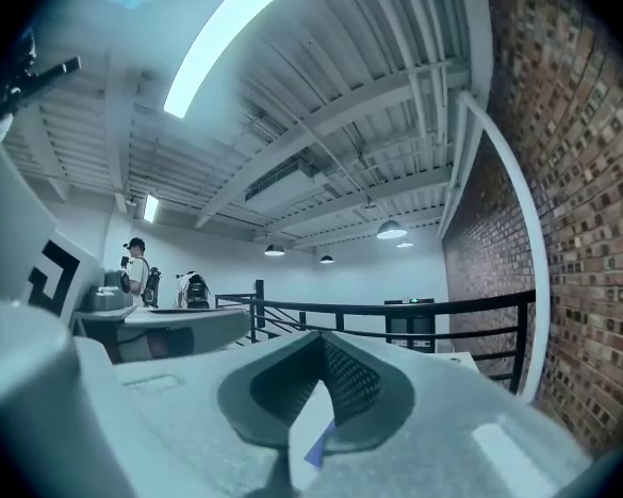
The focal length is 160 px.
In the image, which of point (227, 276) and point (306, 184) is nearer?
point (306, 184)

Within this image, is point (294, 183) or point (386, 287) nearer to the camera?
point (294, 183)

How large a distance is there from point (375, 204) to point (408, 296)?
14.102ft

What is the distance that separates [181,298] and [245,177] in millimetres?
2031

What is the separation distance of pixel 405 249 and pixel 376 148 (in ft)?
15.033

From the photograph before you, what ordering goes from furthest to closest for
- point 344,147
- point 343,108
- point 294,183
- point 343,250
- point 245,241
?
point 343,250
point 245,241
point 294,183
point 344,147
point 343,108

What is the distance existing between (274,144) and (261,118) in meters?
0.366

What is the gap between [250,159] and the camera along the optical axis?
2233 millimetres

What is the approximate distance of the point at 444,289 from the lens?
4.535 m

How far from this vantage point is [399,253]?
216.49 inches

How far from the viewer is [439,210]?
3.743 m

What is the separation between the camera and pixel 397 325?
18.826ft

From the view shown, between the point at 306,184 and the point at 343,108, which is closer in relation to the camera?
the point at 343,108

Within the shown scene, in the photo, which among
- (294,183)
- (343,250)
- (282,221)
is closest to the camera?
(294,183)

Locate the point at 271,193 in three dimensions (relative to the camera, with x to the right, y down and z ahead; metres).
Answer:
(-0.695, -0.954, 2.653)

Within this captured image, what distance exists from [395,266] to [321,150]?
5.000 meters

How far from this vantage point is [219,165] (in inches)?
89.92

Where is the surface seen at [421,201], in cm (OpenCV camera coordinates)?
(283.4, -125.6, 359.1)

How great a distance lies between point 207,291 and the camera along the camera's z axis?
211.6cm

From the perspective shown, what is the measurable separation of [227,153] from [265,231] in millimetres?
3021

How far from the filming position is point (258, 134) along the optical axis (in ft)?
5.916

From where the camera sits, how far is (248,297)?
3.782m

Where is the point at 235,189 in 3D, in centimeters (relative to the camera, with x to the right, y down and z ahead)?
(-127.0, -98.9, 250.6)
